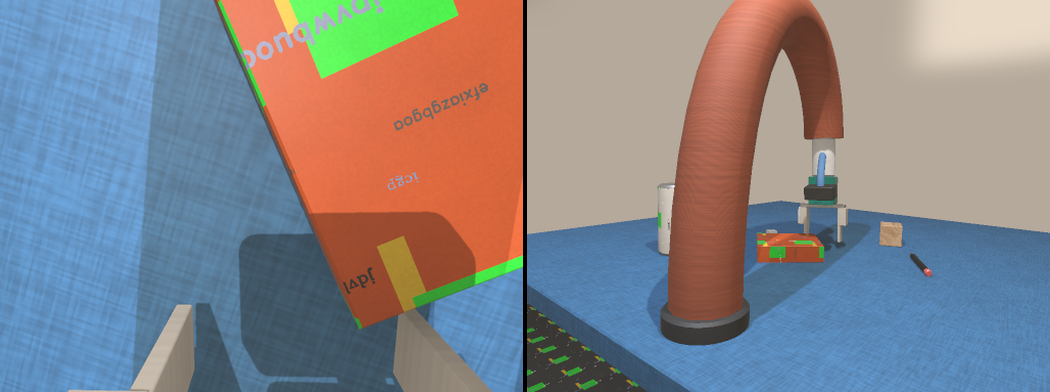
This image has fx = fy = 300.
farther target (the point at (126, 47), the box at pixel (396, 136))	point at (126, 47)
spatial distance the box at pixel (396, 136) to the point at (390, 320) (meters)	0.067
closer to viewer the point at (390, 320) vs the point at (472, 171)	point at (472, 171)
